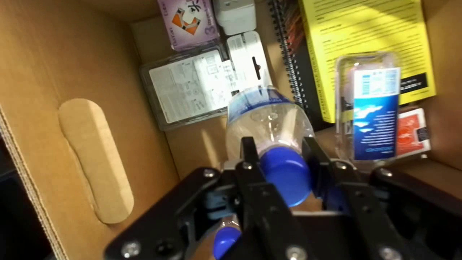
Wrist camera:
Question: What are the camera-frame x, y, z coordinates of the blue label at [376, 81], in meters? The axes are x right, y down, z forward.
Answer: (0.155, -0.053, 0.286)

